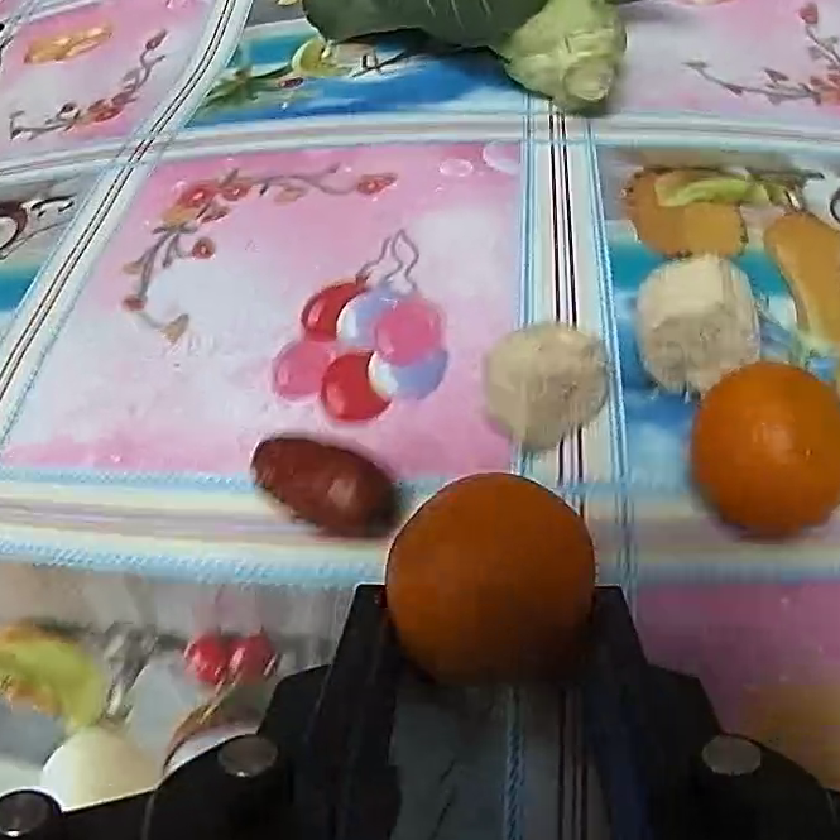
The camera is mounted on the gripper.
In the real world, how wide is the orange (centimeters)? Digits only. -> 3.0
